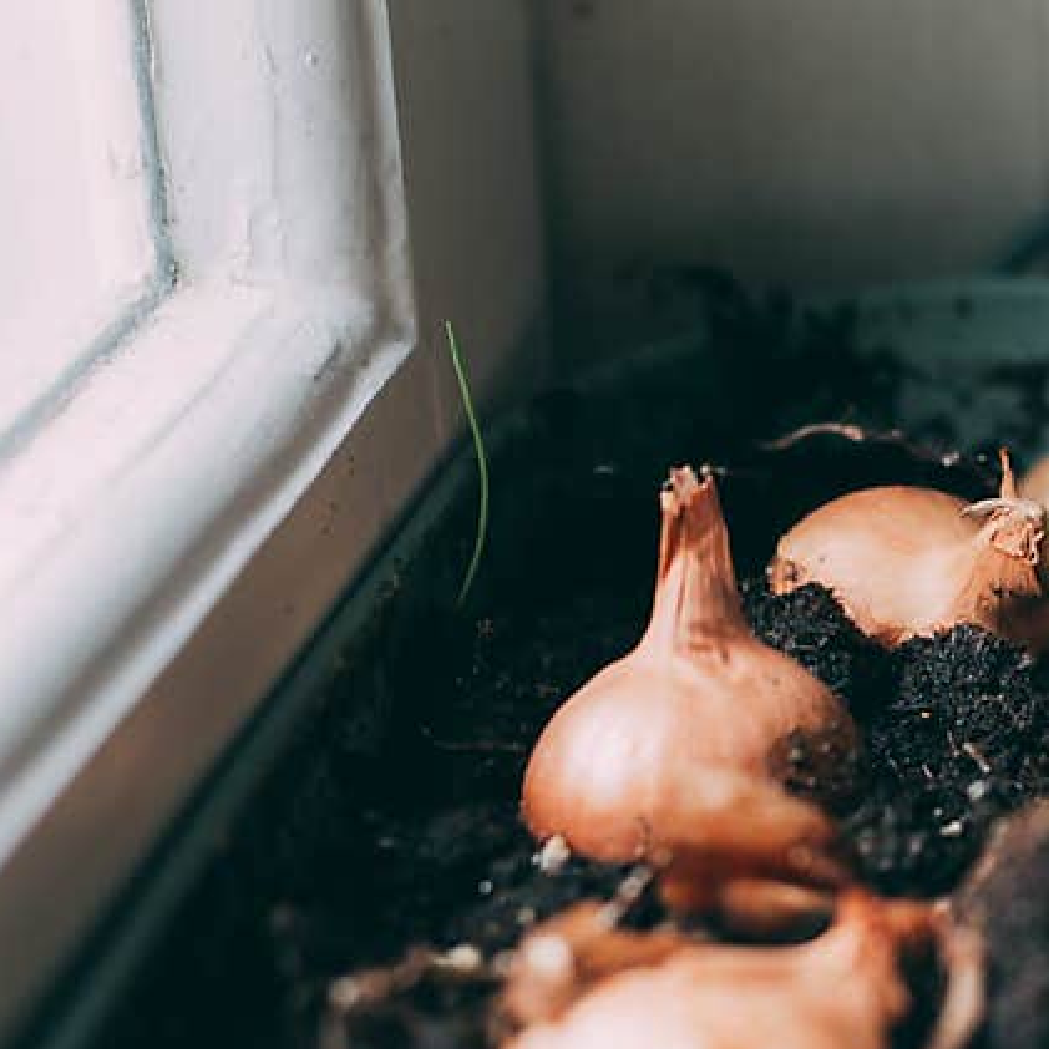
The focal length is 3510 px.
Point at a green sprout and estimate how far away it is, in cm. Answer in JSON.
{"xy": [477, 459], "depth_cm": 44.1}
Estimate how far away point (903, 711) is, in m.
0.399
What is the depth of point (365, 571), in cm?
40.7
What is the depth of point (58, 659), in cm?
34.1
